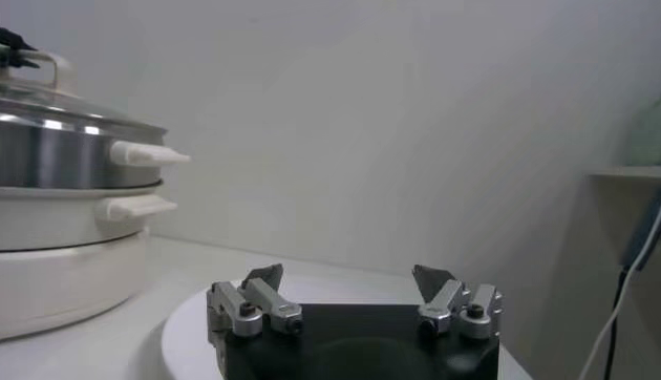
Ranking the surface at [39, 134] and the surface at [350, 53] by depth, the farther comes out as the surface at [350, 53].
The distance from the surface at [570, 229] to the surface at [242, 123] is 28 inches.
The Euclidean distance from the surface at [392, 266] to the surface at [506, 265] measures 9 inches.
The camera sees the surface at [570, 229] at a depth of 28 inches.
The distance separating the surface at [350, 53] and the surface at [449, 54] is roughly 8 inches.
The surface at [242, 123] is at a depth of 27 inches.
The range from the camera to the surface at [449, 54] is 27 inches.
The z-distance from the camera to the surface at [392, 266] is 28 inches.
